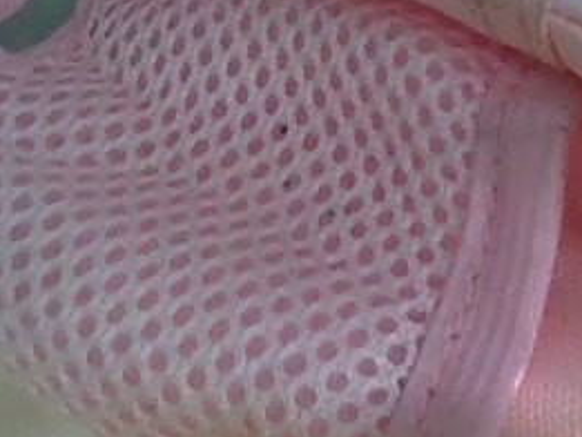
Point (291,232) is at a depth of 9.3 cm.
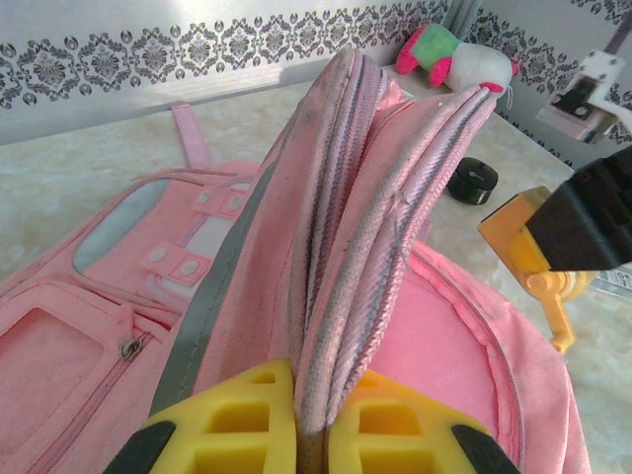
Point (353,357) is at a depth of 6.6 cm.
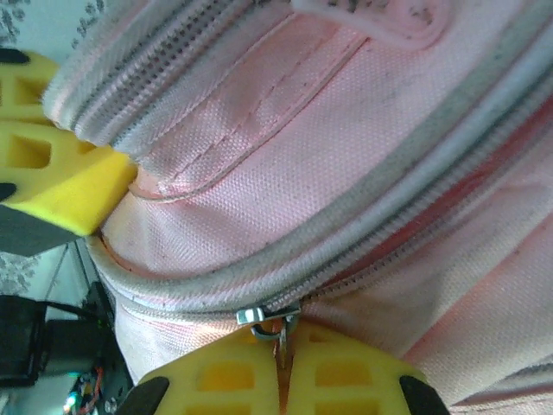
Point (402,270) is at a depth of 7.1 cm.
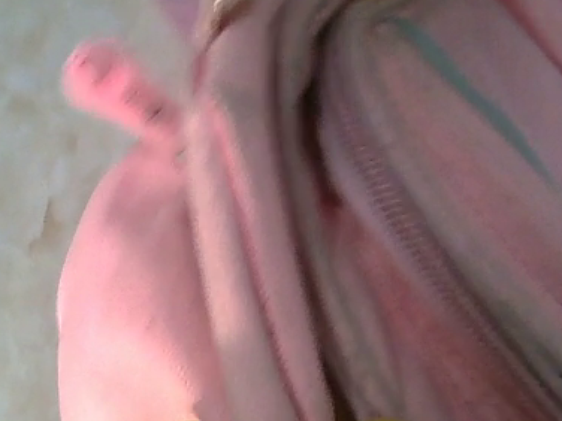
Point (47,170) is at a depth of 27.1 cm.
